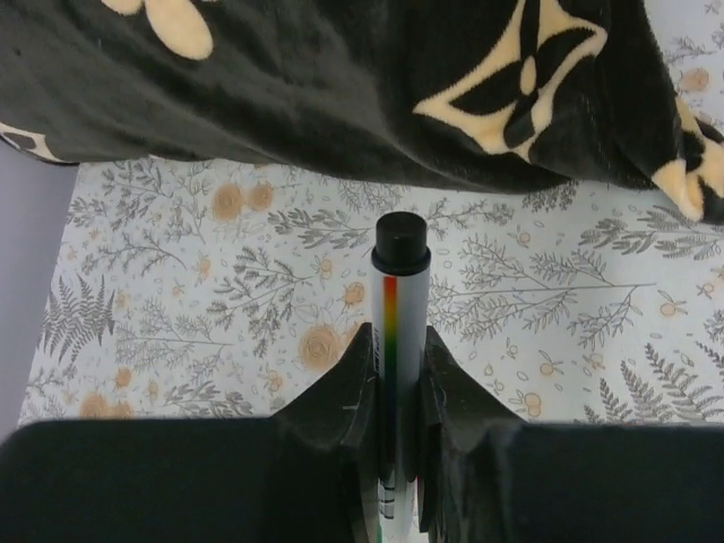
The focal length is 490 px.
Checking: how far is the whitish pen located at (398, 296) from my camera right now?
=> The whitish pen located at (398, 296) sits about 9.6 cm away.
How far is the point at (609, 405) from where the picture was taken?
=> I'd estimate 30.9 cm.
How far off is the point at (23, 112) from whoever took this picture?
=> The point at (23, 112) sits about 45.3 cm away.
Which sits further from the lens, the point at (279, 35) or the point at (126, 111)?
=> Looks like the point at (126, 111).
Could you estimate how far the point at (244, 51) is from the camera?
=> The camera is 31.3 cm from the point at (244, 51).
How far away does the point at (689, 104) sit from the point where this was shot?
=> Estimated at 31.9 cm.
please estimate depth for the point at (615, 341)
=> Somewhere near 31.4 cm.
